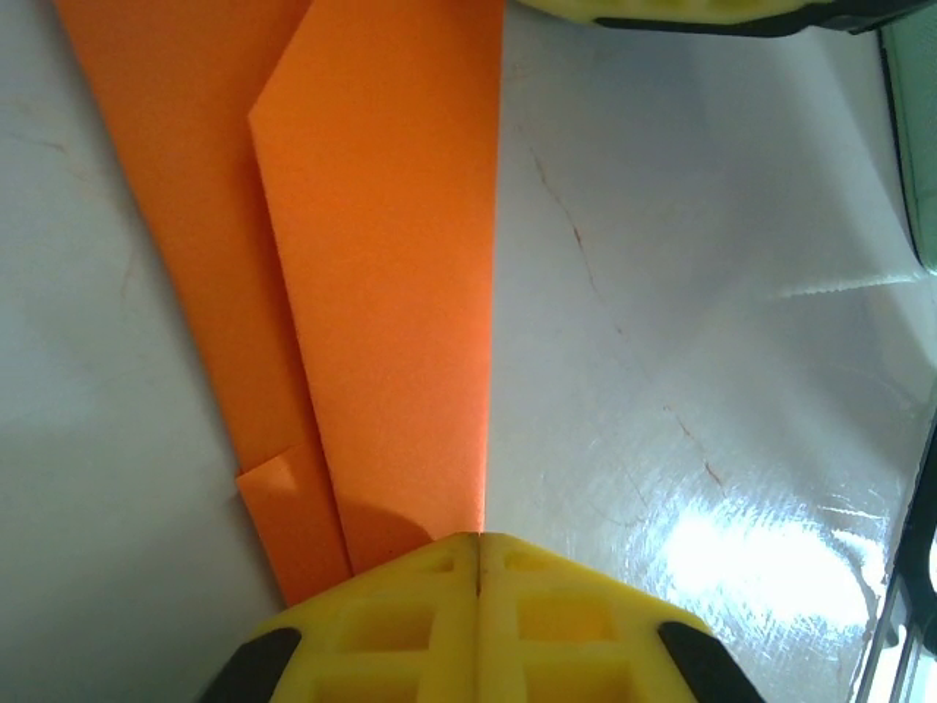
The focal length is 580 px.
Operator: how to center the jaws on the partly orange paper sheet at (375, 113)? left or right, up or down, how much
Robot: 1.6 centimeters left and 6.7 centimeters up.
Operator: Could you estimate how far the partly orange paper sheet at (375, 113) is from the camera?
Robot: Looks like 8.5 centimeters.
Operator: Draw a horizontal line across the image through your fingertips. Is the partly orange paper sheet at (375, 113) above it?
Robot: Yes.
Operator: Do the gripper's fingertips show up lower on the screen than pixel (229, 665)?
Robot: No.
